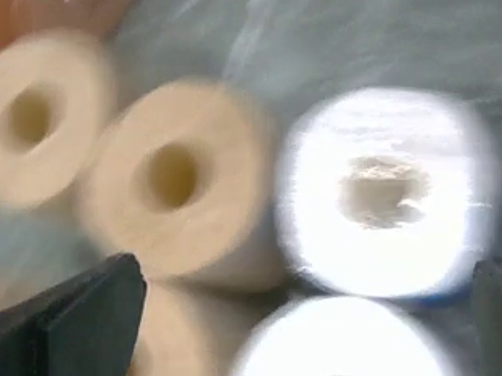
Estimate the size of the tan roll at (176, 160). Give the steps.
Actual size ≈ 11.1 cm
Edges: (171, 84), (185, 278)
Size in pixels = √((185 − 171)² + (278 − 84)²) = 195 px
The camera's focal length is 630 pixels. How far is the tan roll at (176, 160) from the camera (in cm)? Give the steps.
Distance = focal length × actual size / size in pixels = 630 × 11.1 / 195 = 35.9 cm
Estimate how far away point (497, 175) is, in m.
0.41
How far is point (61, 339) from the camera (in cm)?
10.2
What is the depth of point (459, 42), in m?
0.44
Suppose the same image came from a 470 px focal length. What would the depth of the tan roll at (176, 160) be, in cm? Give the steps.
Distance = focal length × actual size / size in pixels = 470 × 11.1 / 195 = 26.8 cm
